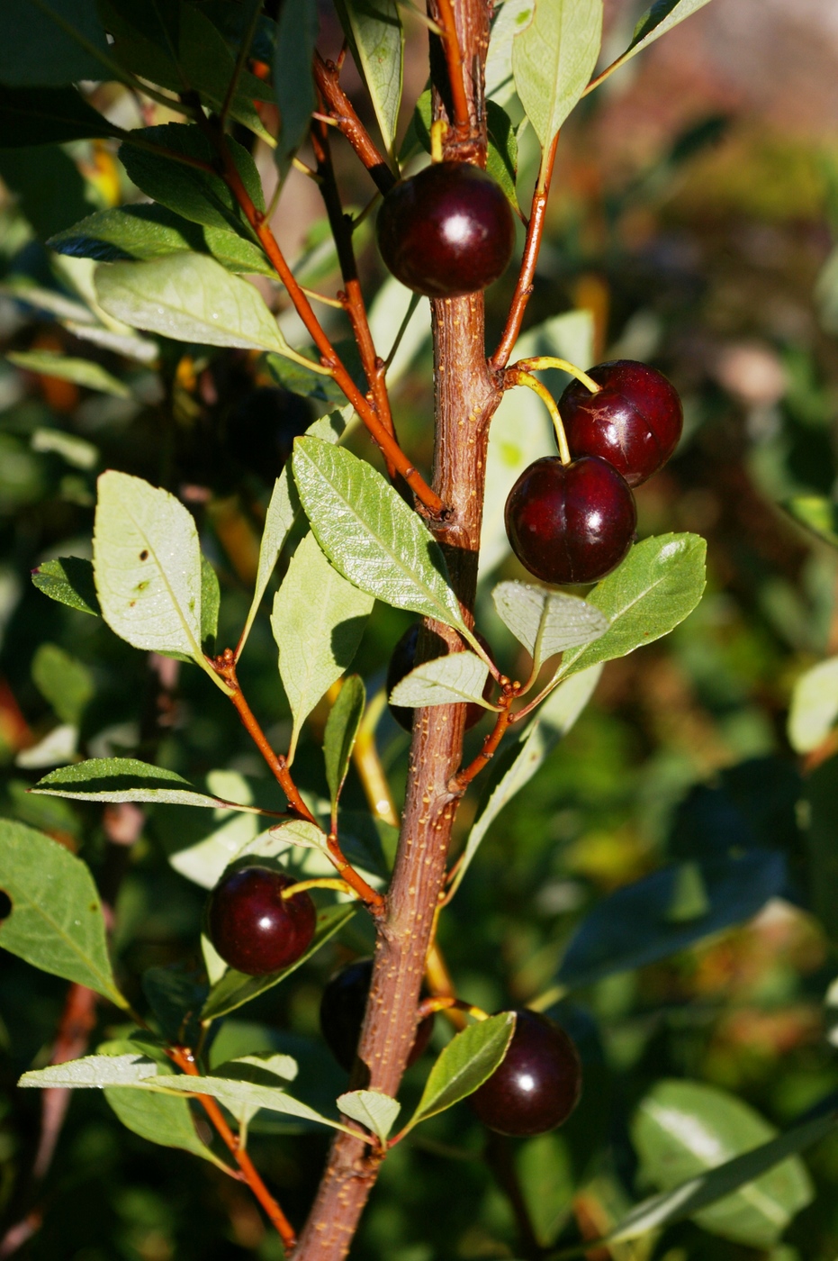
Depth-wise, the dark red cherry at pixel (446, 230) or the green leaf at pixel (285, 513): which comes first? the dark red cherry
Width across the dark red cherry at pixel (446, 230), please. ~13 millimetres
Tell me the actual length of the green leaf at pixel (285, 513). ~30 millimetres
